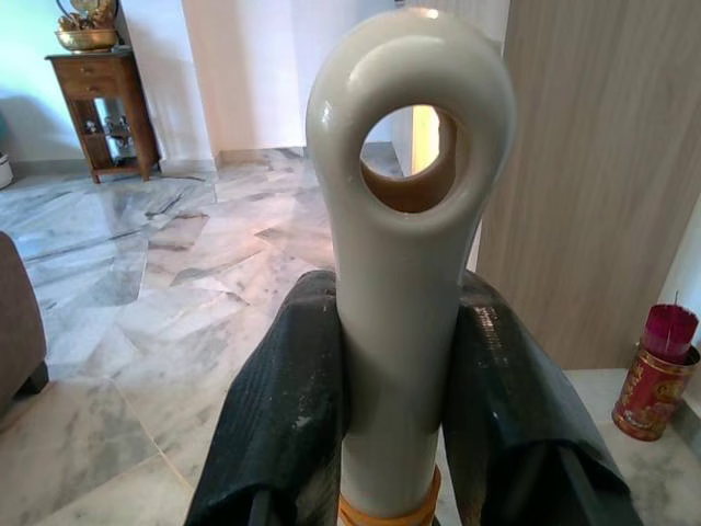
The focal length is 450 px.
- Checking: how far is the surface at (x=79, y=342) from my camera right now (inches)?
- The depth is 49.0 inches.
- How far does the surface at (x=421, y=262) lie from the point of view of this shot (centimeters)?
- 6.2 centimeters, roughly.
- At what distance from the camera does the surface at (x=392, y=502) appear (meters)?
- Around 0.092 meters.
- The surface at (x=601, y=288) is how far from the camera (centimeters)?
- 97.9 centimeters.
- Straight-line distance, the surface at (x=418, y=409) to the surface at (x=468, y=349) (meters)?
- Around 0.015 meters, point to point.
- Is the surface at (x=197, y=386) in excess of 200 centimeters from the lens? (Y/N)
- N.
